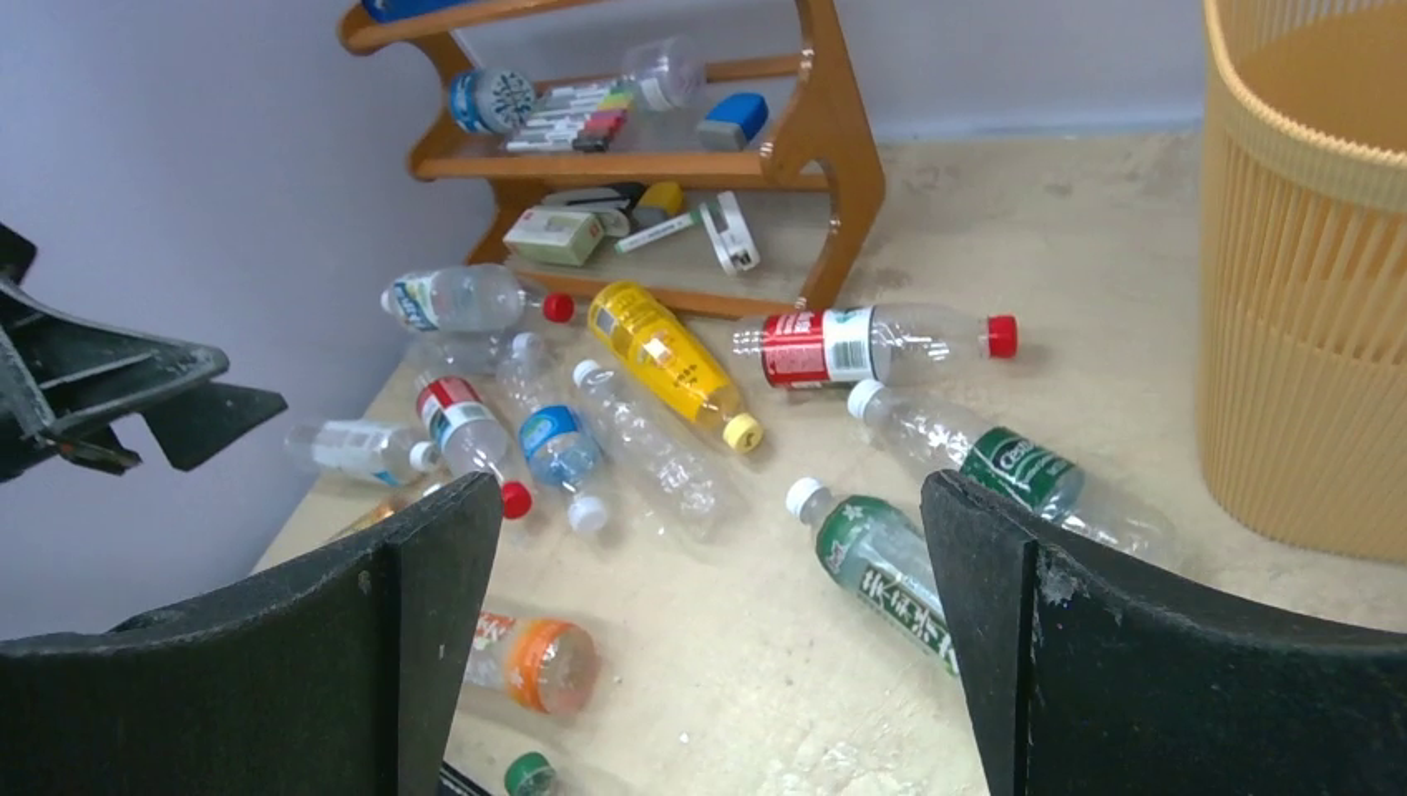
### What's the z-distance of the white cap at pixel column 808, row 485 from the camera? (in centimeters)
It's roughly 51.3 centimeters from the lens.

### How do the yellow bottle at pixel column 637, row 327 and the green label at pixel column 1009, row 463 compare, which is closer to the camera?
The nearer one is the green label.

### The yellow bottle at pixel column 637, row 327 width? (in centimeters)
About 5.8 centimeters.

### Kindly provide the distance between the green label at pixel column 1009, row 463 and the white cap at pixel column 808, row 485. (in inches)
It comes to 5.4 inches.

